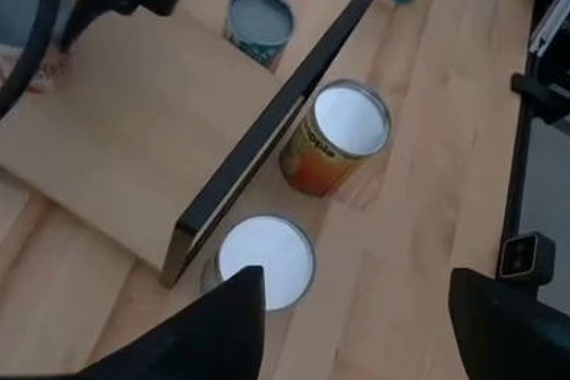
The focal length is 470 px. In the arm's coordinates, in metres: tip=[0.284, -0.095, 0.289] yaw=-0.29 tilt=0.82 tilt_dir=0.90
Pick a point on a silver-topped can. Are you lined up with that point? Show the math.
Silver-topped can: at (265, 242)
Spot straight below the gripper: (193, 372)
Offset right in the picture: about 0.027 m
Offset up in the picture: about 0.079 m
Picture right, in the arm's axes = (cos(yaw), sin(yaw)) = (cos(-0.29), sin(-0.29)) = (0.958, -0.286)
Picture up, in the arm's axes = (-sin(yaw), cos(yaw)) = (0.286, 0.958)
Move = offset right * picture right + offset up * picture up = 0.027 * (0.958, -0.286) + 0.079 * (0.286, 0.958) = (0.048, 0.068) m
New position = tip + move = (0.284, -0.095) + (0.048, 0.068) = (0.332, -0.027) m
Length of the move = sqrt(0.048^2 + 0.068^2) = 0.083 m
Lined up (within 0.02 m)? 0.083 >= 0.02, so no
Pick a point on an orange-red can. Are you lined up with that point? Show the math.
Orange-red can: at (341, 133)
Spot straight below the gripper: (193, 372)
Offset right in the picture: about 0.082 m
Offset up in the picture: about 0.174 m
Picture right, in the arm's axes = (cos(yaw), sin(yaw)) = (cos(-0.29), sin(-0.29)) = (0.958, -0.286)
Picture up, in the arm's axes = (-sin(yaw), cos(yaw)) = (0.286, 0.958)
Move = offset right * picture right + offset up * picture up = 0.082 * (0.958, -0.286) + 0.174 * (0.286, 0.958) = (0.128, 0.143) m
New position = tip + move = (0.284, -0.095) + (0.128, 0.143) = (0.412, 0.048) m
Length of the move = sqrt(0.128^2 + 0.143^2) = 0.192 m
Lined up (within 0.02 m)? 0.192 >= 0.02, so no
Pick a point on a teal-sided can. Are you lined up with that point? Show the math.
Teal-sided can: at (258, 17)
Spot straight below the gripper: (193, 372)
Offset right in the picture: about 0.017 m
Offset up in the picture: about 0.304 m
Picture right, in the arm's axes = (cos(yaw), sin(yaw)) = (cos(-0.29), sin(-0.29)) = (0.958, -0.286)
Picture up, in the arm's axes = (-sin(yaw), cos(yaw)) = (0.286, 0.958)
Move = offset right * picture right + offset up * picture up = 0.017 * (0.958, -0.286) + 0.304 * (0.286, 0.958) = (0.103, 0.286) m
New position = tip + move = (0.284, -0.095) + (0.103, 0.286) = (0.387, 0.191) m
Length of the move = sqrt(0.103^2 + 0.286^2) = 0.304 m
Lined up (within 0.02 m)? 0.304 >= 0.02, so no
